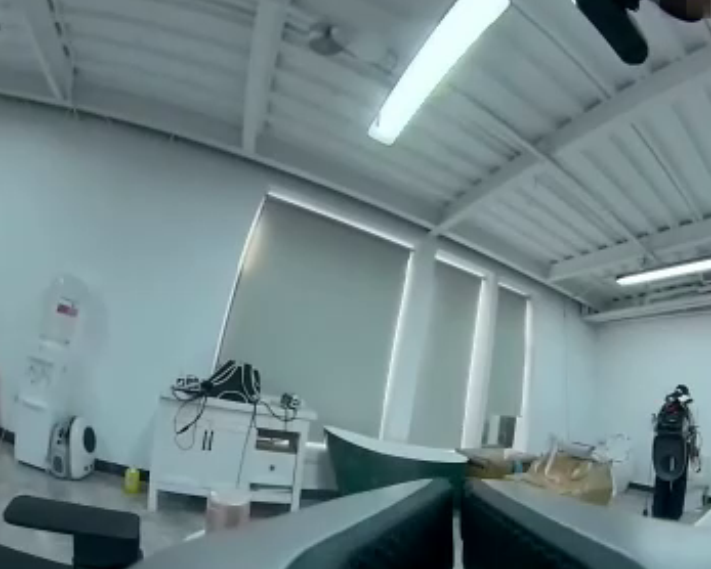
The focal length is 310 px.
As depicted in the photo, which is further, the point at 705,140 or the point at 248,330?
the point at 248,330

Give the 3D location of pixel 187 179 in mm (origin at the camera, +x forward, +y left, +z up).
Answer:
(3430, 1872, 1162)

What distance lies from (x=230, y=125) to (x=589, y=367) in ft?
21.73

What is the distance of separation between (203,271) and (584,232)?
14.842ft

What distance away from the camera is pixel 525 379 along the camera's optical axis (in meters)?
4.09

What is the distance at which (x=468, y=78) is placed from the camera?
83.46 inches

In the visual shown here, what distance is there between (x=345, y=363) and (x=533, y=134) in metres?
3.11

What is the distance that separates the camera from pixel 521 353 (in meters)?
4.23

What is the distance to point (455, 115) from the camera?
2.50m

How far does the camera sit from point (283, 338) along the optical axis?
3.51 metres

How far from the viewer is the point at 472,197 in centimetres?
324.9

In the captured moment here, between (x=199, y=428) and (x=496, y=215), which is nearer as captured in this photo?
(x=199, y=428)

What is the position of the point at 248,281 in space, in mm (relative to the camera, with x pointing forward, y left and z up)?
(3528, 1166, 46)

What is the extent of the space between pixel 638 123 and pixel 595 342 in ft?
14.74

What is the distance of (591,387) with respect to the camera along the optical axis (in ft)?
14.46

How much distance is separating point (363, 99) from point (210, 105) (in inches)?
63.61

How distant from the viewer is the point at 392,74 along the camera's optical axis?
2.07m

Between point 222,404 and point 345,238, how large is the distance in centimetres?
235.8

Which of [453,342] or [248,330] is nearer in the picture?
[248,330]

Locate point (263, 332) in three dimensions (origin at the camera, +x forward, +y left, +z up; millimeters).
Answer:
(3460, 1012, -502)

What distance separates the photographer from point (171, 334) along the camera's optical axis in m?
3.11
